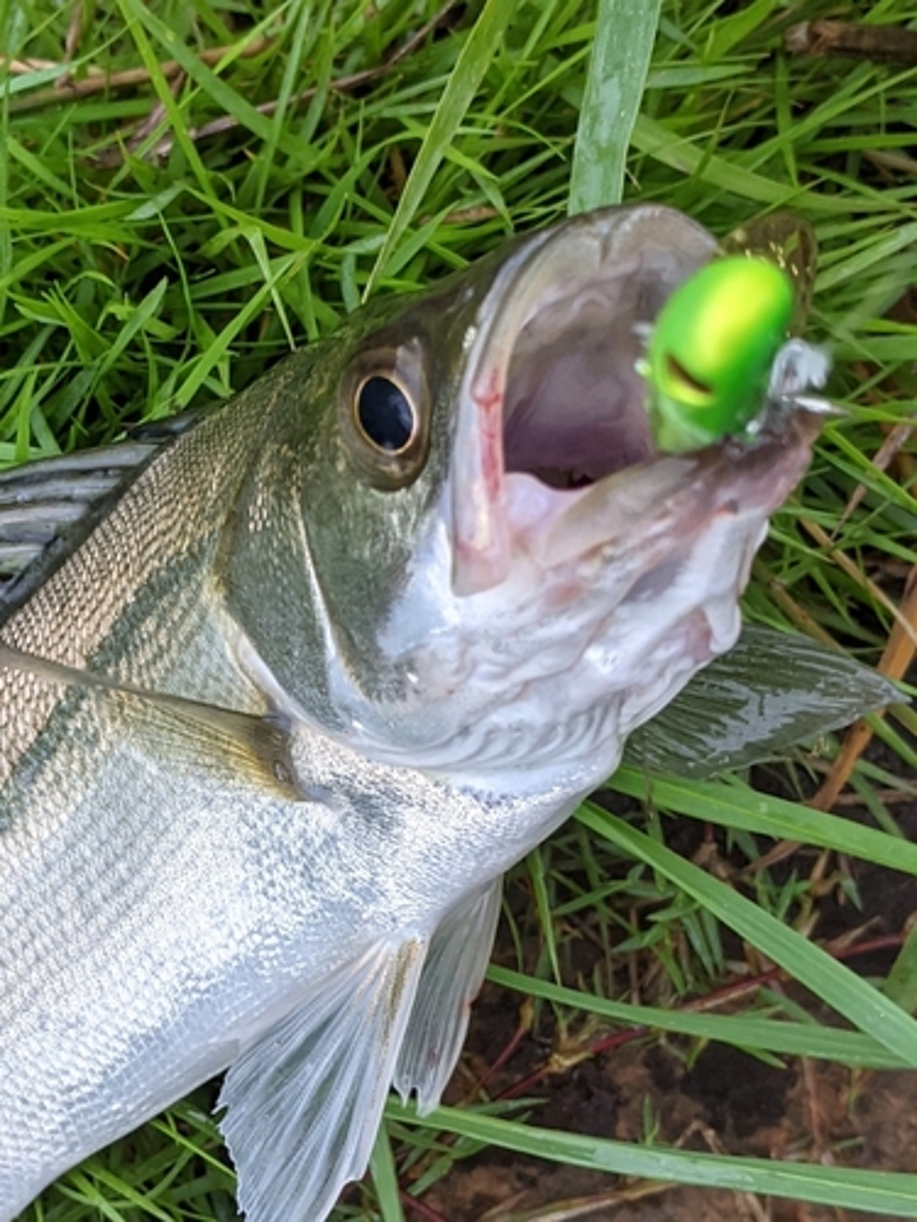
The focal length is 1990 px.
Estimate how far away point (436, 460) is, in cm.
31.9
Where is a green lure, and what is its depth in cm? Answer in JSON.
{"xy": [729, 336], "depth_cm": 29.2}
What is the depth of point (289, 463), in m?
0.365
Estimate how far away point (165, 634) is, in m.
0.397
